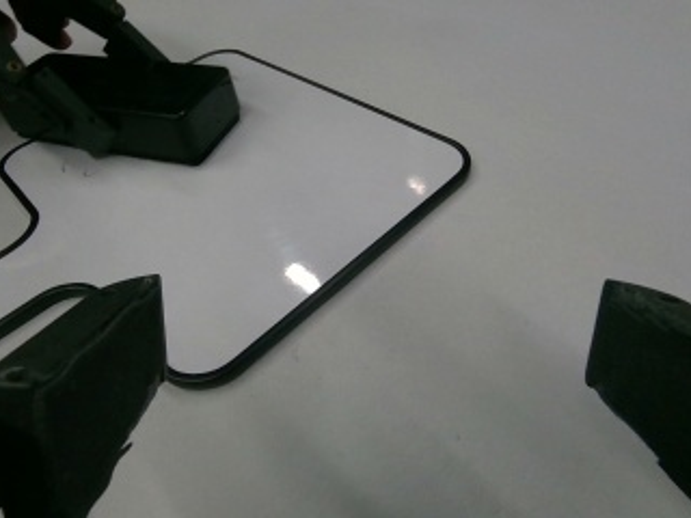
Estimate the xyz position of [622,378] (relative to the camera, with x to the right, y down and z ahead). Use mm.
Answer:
(47, 20, 81)

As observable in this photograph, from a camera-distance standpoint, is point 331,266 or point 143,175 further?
point 143,175

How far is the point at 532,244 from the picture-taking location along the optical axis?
183 millimetres

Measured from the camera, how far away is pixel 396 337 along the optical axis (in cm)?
16.2

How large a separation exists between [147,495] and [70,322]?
0.088 metres

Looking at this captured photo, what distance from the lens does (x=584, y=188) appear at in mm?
200

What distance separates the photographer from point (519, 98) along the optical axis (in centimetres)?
24.9

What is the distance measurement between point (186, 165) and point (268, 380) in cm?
12.7

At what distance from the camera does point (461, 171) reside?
209 mm

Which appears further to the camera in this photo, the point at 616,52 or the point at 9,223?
the point at 616,52

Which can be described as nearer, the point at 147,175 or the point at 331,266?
the point at 331,266

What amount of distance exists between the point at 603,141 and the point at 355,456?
18.0 cm

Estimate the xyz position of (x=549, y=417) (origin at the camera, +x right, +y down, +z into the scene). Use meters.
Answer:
(0.060, 0.047, 0.140)

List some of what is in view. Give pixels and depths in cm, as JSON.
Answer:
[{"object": "whiteboard", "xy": [281, 216], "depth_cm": 20.1}]

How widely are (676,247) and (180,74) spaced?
0.232 m

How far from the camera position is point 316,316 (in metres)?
0.169

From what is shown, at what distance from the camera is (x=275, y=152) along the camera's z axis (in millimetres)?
231

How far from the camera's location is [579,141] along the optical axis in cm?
22.1
